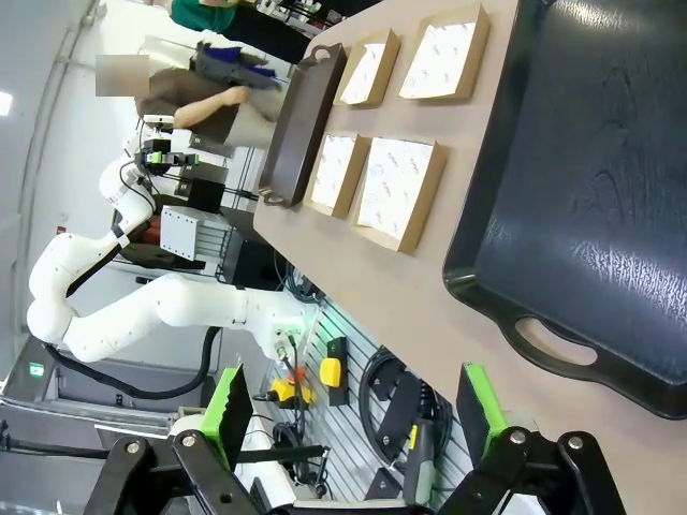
Say the depth of the surface at column 626, row 124. Report lengths in centimeters. Roughly is fine. Don't use digits.
Twenty-six centimetres
Work out how far the surface at column 381, row 425 is from the surface at column 13, row 358. Report lengths in centimeters. Roughly is fine. Don't use digits.
Four hundred twelve centimetres
need distance the surface at column 468, row 322 to the surface at column 391, row 460
Report lengths in centimeters. Roughly is fine. Don't use digits.
Thirty-eight centimetres
Give me the direct distance from the surface at column 626, row 124 to the surface at column 30, row 145. Report lengths in centimeters. Roughly is fine. Don't use digits.
Three hundred ninety-six centimetres
Hey, which is nearer the camera, the surface at column 13, row 358 or the surface at column 381, row 425?
The surface at column 381, row 425
Compare the depth of the surface at column 30, row 145 and the surface at column 468, row 322. Which is farther?
The surface at column 30, row 145
